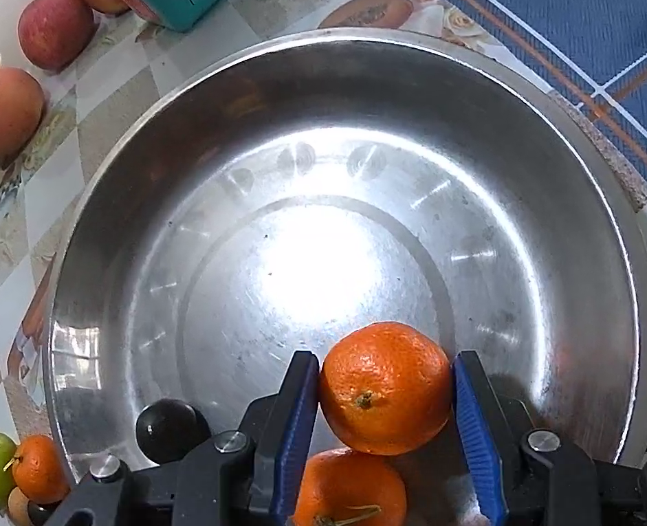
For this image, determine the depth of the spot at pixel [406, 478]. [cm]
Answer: 13 cm.
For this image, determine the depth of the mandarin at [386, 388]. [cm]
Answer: 10 cm.
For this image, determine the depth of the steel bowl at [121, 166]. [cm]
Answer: 18 cm.
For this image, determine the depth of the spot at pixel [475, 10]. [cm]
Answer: 17 cm.
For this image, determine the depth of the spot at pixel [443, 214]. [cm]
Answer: 15 cm.
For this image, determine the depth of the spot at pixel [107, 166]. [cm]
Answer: 17 cm.
